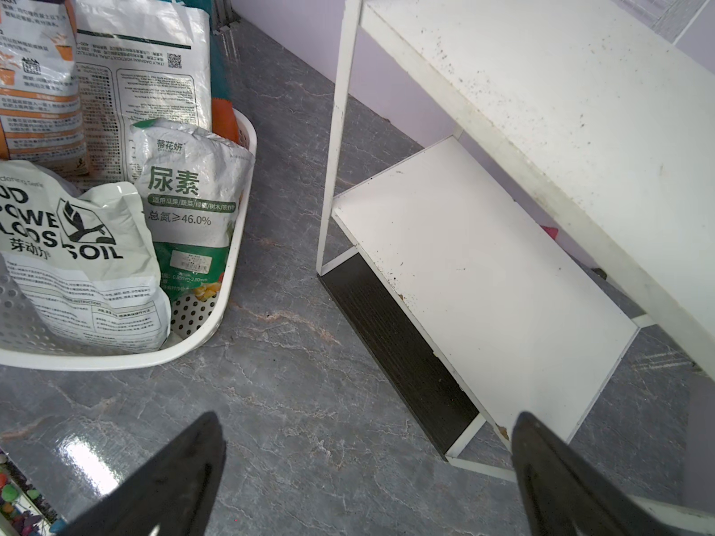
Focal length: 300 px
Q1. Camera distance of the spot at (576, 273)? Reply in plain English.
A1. The camera is 0.327 meters from the spot at (576, 273).

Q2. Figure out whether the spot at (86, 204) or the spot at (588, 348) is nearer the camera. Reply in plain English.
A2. Should be the spot at (86, 204).

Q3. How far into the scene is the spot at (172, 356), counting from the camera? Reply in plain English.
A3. Looks like 0.304 meters.

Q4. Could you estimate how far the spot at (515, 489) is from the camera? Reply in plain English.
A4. 0.390 meters.

